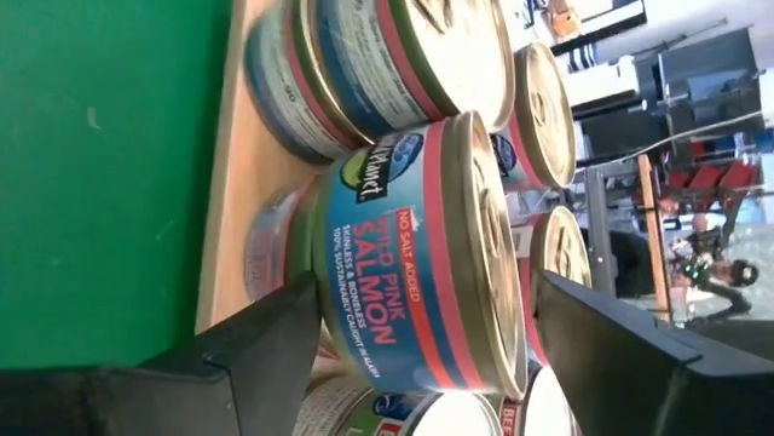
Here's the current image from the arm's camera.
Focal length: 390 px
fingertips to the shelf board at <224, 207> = 8.7 centimetres.
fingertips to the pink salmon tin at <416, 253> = 2.0 centimetres.
